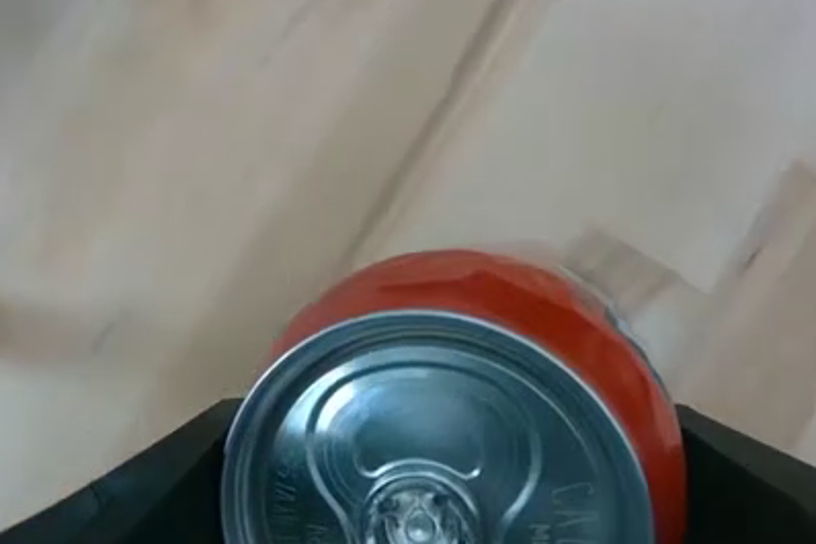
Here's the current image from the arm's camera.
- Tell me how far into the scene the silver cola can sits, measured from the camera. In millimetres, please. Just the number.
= 79
